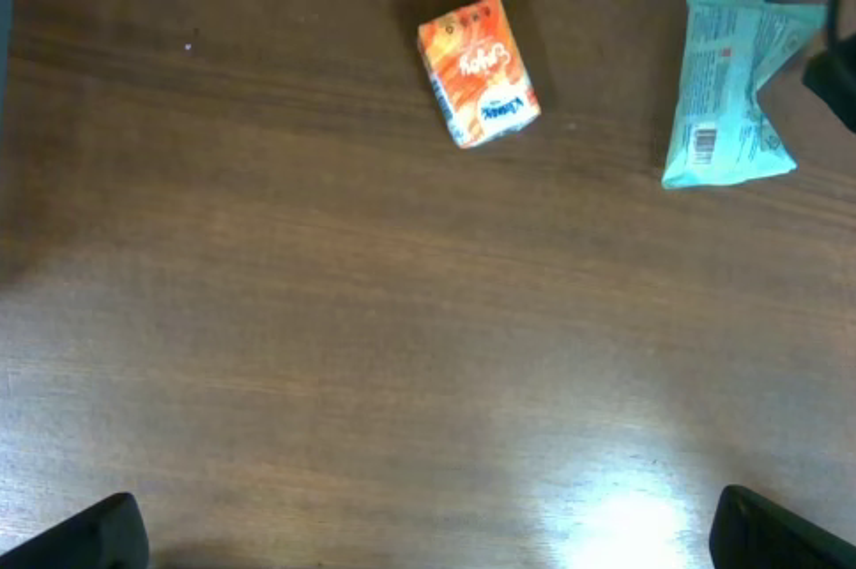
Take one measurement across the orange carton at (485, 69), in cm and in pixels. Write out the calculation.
Real span ≈ 5.5 cm
Endpoints: (434, 89), (520, 57)
Span in the image = sqrt((520 - 434)^2 + (89 - 57)^2) = 92 px
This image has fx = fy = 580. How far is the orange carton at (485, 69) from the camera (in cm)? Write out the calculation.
Distance from the camera = focal length * real span / span in the image = 580 * 5.5 / 92 = 34.7 cm
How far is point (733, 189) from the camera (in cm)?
40.8
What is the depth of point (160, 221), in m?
0.352
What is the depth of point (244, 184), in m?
0.357
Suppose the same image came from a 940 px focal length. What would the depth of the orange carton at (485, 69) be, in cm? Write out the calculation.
Distance from the camera = focal length * real span / span in the image = 940 * 5.5 / 92 = 56.2 cm
